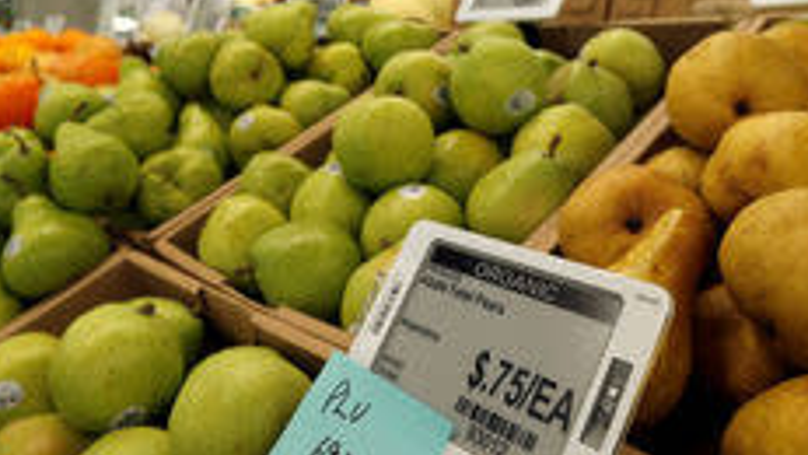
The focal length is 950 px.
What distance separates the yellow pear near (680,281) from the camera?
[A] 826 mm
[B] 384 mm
[B]
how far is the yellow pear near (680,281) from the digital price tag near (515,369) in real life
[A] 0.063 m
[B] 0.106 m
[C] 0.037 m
[B]
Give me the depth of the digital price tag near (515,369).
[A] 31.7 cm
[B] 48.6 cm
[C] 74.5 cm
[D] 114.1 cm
[A]
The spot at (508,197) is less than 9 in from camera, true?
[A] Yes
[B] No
[B]
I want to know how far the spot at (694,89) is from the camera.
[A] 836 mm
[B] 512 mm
[B]
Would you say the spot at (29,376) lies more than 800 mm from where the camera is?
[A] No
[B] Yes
[A]
